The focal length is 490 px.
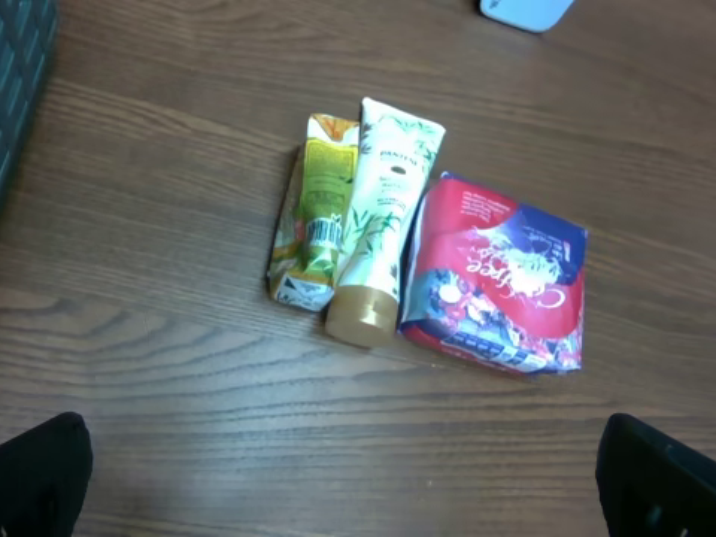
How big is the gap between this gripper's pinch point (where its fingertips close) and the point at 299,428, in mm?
249

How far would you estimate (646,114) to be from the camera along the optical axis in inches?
21.42

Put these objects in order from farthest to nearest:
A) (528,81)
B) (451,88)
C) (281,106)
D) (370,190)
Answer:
(528,81) → (451,88) → (281,106) → (370,190)

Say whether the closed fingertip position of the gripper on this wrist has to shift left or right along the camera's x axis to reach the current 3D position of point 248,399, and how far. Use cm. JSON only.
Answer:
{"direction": "left", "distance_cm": 6.9}

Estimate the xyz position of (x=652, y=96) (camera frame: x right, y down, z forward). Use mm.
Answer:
(331, -194, 557)

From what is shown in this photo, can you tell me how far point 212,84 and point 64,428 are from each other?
0.359m

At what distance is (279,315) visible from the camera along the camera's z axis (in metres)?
0.349

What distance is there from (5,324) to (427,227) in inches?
11.37

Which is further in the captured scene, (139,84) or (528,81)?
(528,81)

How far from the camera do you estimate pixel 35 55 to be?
0.927ft

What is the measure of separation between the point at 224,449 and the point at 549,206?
35.1 centimetres

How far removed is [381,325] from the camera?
1.052ft

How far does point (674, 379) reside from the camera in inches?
17.46

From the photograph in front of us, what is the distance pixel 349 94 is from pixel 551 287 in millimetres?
234

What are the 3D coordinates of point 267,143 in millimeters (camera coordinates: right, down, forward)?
(-73, -100, 388)

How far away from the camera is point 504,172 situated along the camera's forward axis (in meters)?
0.455

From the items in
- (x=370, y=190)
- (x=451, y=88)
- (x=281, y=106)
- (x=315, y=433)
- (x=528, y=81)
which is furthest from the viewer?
(x=528, y=81)

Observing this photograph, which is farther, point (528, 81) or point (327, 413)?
point (528, 81)

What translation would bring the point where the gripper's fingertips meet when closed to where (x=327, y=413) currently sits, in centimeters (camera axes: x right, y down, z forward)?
(-1.7, 6.8, 24.3)

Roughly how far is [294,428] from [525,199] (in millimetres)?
291

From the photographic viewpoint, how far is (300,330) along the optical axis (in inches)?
13.79

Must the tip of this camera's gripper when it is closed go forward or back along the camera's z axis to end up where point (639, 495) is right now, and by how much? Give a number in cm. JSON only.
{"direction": "back", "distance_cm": 1.7}

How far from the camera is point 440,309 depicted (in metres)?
0.334

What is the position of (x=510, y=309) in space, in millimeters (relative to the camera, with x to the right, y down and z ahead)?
(107, 29, 345)

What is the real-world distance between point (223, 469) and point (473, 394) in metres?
0.192

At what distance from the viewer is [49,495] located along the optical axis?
3.20 inches

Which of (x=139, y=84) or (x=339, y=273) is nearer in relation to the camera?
(x=339, y=273)
